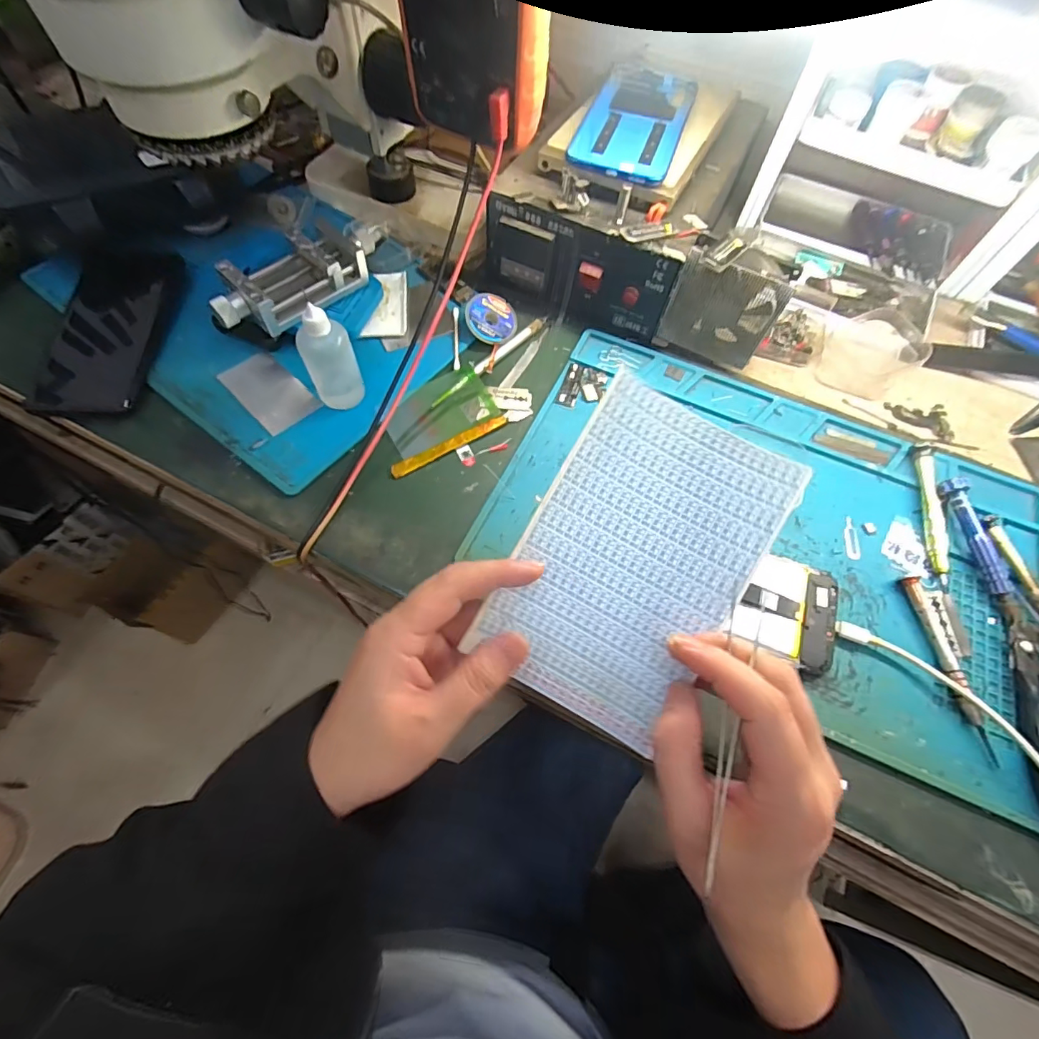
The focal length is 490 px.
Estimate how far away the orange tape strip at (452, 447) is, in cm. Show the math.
Endpoints: (391, 474), (506, 416)
Physical size ≈ 9.8 cm
Apparent size = √((506 - 391)² + (474 - 416)²) = 129 px
Distance from the camera = focal length · physical size / apparent size = 490 · 9.8 / 129 = 37.2 cm
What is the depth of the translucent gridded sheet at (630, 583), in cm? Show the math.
Endpoints: (715, 423), (552, 703)
Physical size ≈ 16.9 cm
Apparent size = √((715 - 552)² + (703 - 423)²) = 324 px
Distance from the camera = focal length · physical size / apparent size = 490 · 16.9 / 324 = 25.6 cm
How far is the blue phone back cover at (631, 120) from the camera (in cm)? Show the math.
Endpoints: (651, 70), (611, 177)
Physical size ≈ 9.2 cm
Apparent size = √((651 - 611)² + (177 - 70)²) = 114 px
Distance from the camera = focal length · physical size / apparent size = 490 · 9.2 / 114 = 39.5 cm
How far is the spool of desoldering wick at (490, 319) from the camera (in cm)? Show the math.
Endpoints: (463, 318), (516, 318)
Physical size ≈ 4.6 cm
Apparent size = 516 - 463 = 53 px
Distance from the camera = focal length · physical size / apparent size = 490 · 4.6 / 53 = 42.5 cm
